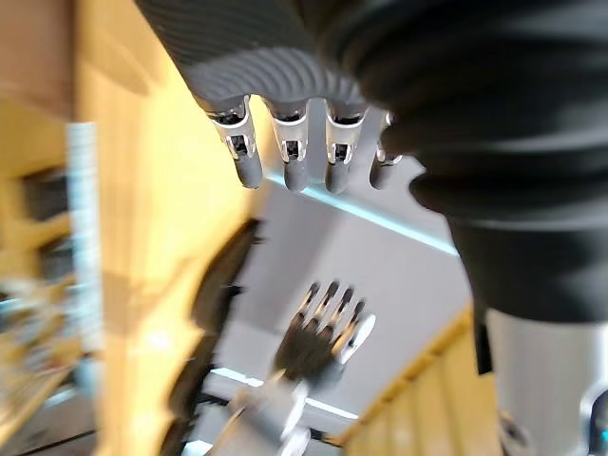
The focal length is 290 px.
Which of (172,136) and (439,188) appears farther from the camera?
(172,136)

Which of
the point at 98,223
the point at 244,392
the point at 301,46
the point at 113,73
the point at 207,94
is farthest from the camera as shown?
the point at 244,392

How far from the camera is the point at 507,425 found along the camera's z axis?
71 millimetres

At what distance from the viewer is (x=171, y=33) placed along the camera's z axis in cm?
7.1

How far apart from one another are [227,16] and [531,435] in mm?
117

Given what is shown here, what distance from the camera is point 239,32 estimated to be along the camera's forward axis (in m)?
0.068

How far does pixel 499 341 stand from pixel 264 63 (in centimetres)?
9.0

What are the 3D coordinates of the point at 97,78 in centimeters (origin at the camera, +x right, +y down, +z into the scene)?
(-11.8, -8.8, 15.6)

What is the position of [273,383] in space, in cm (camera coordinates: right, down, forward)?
(-3.8, 14.0, 27.7)

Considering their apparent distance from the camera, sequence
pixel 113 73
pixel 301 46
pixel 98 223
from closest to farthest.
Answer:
pixel 301 46
pixel 113 73
pixel 98 223

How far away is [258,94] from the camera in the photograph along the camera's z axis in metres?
0.090

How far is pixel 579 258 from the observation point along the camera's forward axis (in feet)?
0.156

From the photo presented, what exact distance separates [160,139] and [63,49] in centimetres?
6.5

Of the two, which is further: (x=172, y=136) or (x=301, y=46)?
(x=172, y=136)

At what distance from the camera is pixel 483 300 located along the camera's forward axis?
0.216ft

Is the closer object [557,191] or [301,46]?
[557,191]

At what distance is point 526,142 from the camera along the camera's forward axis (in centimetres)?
4.4

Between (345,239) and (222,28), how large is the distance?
977mm

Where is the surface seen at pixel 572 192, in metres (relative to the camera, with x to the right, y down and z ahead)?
(0.040, -0.007, 0.045)

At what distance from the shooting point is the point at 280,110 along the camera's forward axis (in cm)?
10.1

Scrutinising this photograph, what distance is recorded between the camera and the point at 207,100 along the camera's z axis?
94mm

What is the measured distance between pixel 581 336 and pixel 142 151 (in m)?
0.214

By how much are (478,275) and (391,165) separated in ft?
0.283
